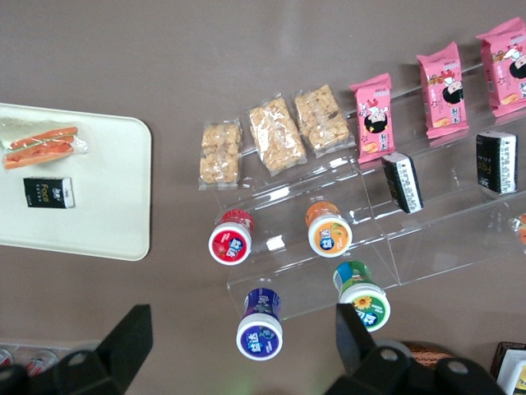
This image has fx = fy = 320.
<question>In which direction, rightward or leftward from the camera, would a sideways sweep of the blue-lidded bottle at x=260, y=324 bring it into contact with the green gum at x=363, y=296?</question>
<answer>rightward</answer>
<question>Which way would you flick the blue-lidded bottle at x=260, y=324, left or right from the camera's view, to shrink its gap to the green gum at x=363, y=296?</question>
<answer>right</answer>
